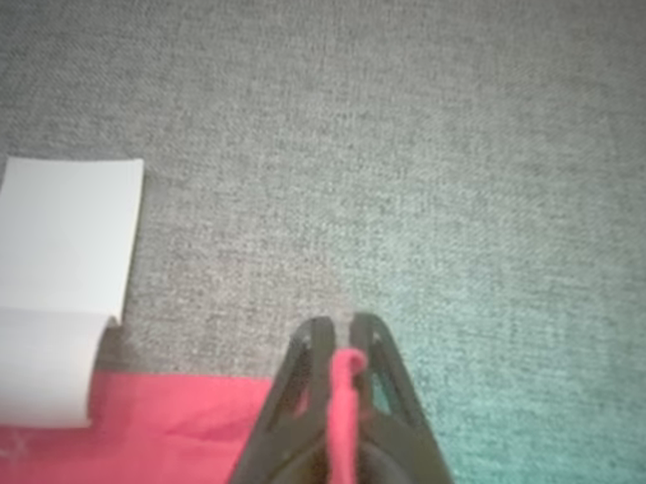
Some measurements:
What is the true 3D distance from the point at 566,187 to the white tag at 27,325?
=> I get 10.0 centimetres.
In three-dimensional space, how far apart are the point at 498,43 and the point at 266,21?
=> approx 5.3 centimetres
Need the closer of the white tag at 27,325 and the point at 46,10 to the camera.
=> It's the white tag at 27,325.
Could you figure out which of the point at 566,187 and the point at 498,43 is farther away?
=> My answer is the point at 498,43.
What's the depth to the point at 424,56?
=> About 14.1 centimetres.
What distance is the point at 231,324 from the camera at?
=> Close to 10.5 centimetres.
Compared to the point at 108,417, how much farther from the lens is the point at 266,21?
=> The gap is 5.2 centimetres.
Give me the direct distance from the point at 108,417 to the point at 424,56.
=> Somewhere around 9.9 centimetres.
